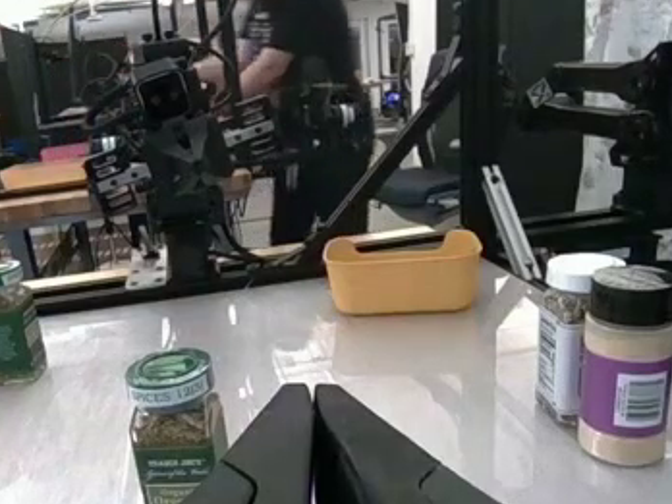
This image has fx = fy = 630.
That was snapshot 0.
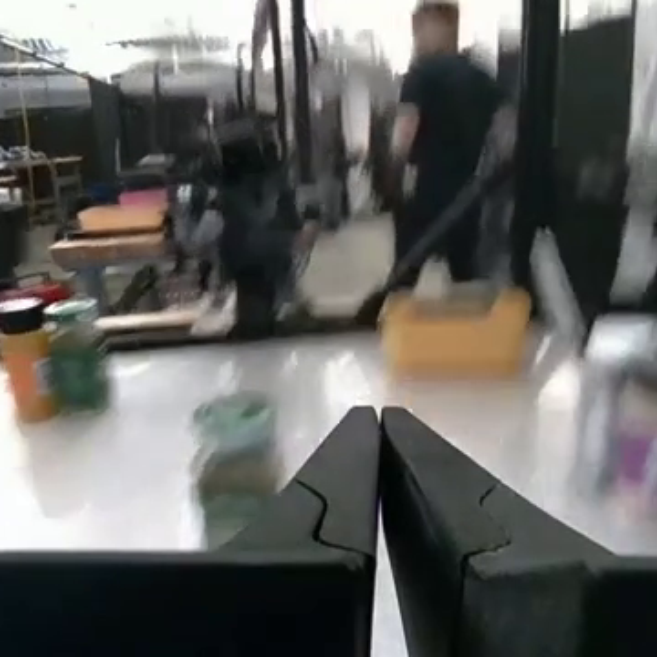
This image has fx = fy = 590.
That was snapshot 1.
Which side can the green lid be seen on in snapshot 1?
left
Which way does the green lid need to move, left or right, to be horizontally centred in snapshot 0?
right
